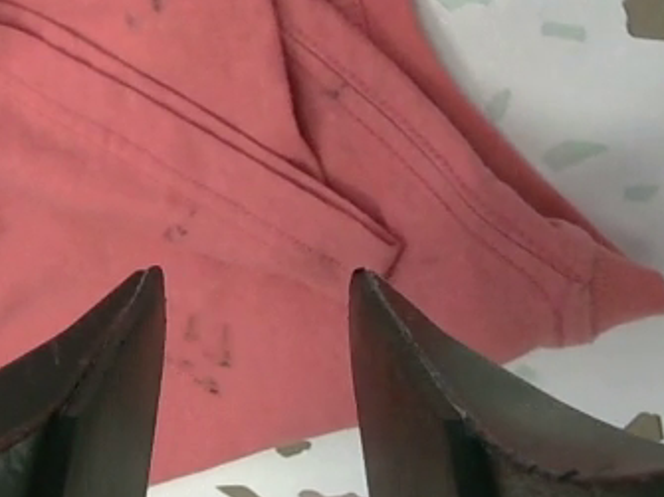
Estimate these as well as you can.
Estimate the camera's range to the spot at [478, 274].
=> approx. 19.7 centimeters
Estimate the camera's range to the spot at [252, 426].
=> approx. 25.6 centimeters
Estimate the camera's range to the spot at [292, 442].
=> approx. 24.5 centimeters
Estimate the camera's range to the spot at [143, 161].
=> approx. 23.2 centimeters
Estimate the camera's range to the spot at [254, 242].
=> approx. 22.6 centimeters
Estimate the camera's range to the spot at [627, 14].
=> approx. 18.5 centimeters
